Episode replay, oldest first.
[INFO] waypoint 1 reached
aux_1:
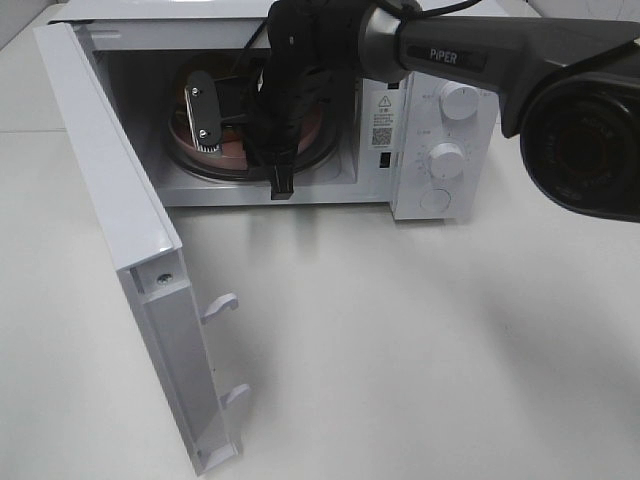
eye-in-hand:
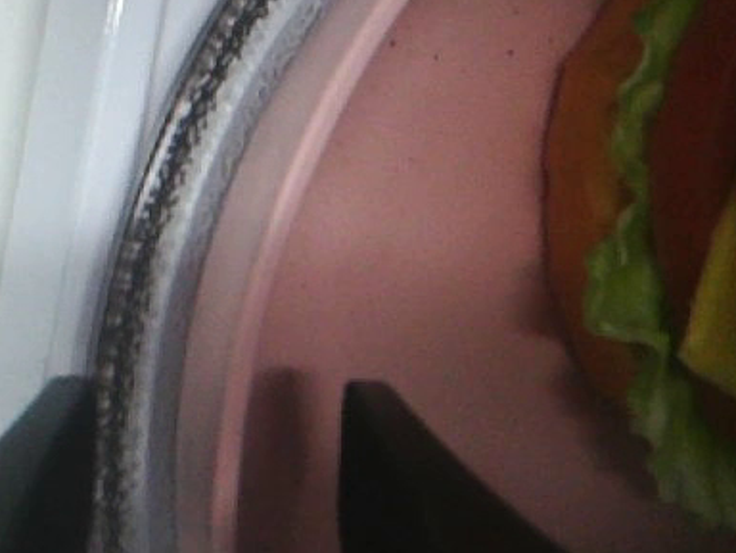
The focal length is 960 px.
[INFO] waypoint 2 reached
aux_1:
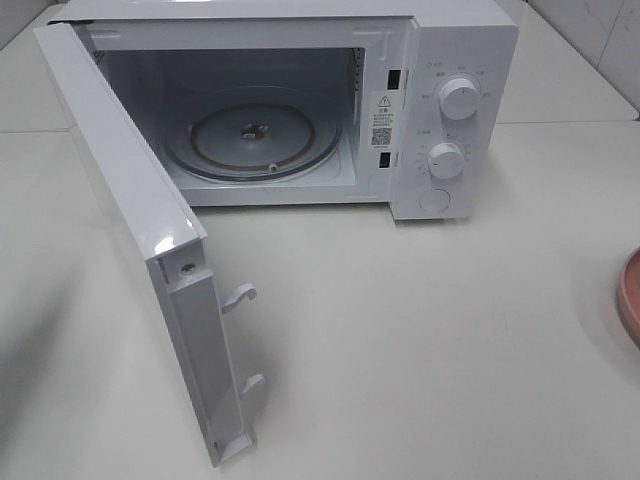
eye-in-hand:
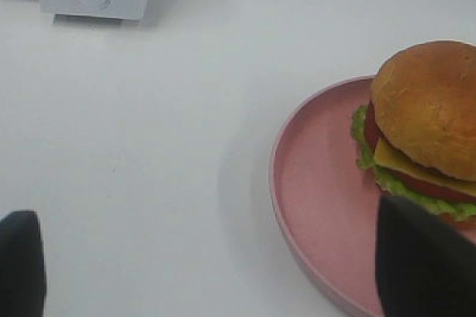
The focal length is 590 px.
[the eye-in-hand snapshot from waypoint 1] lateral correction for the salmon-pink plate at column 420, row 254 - right
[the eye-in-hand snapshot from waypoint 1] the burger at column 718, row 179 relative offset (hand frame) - right 0.066 metres; up 0.031 metres; forward 0.035 metres
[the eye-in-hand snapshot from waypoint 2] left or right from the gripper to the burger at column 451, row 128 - right
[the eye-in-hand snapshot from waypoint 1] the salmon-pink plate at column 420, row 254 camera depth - 0.167 metres
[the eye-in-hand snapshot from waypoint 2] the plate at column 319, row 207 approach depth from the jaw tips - 0.257 metres
